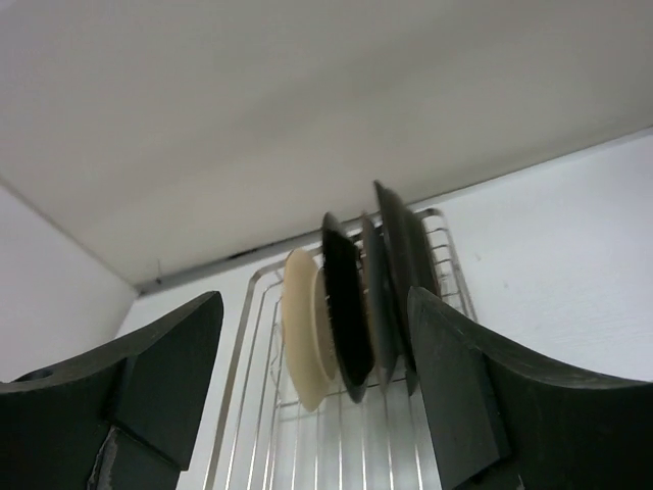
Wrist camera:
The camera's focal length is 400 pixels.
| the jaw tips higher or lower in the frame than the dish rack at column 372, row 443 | Higher. |
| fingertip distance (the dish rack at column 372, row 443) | 39.0 centimeters. |
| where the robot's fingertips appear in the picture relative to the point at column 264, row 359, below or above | Above. |
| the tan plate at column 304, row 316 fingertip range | 28.6 centimeters. |
